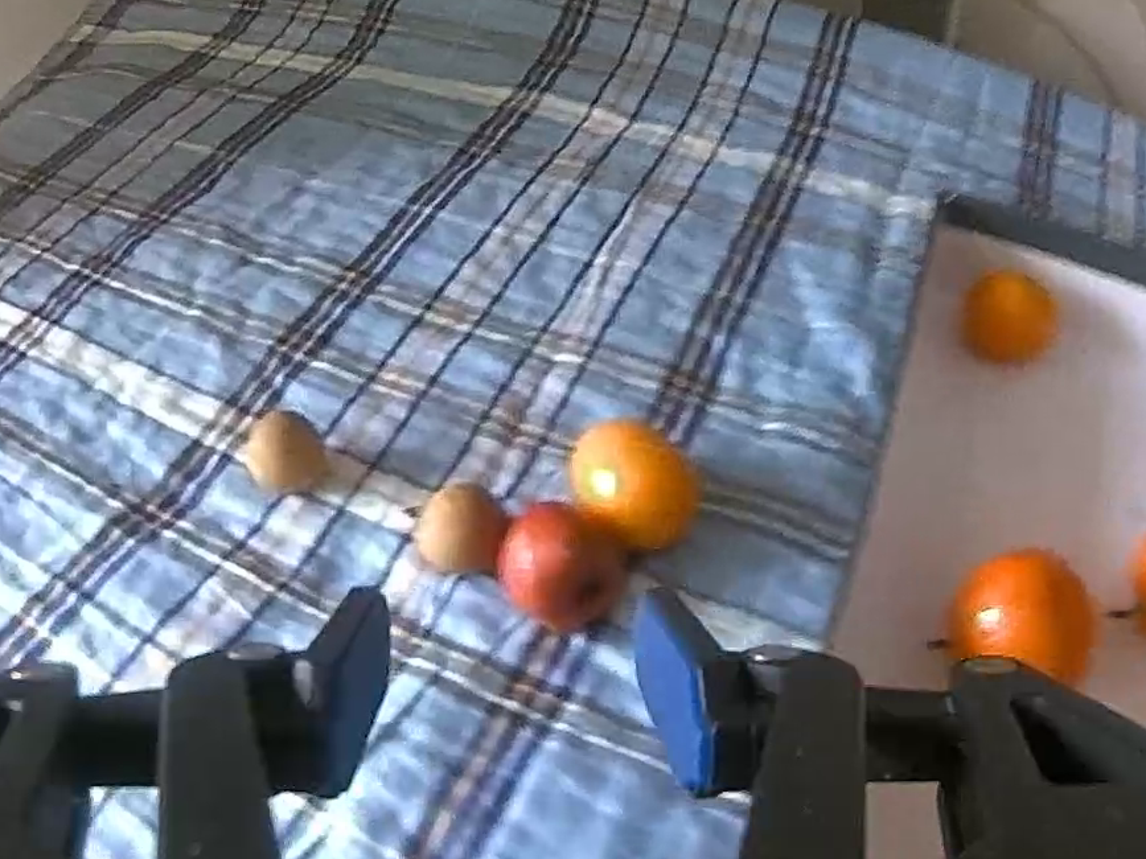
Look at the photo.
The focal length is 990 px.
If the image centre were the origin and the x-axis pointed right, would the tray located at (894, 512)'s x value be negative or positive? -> positive
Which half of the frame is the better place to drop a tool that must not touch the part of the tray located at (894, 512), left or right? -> left
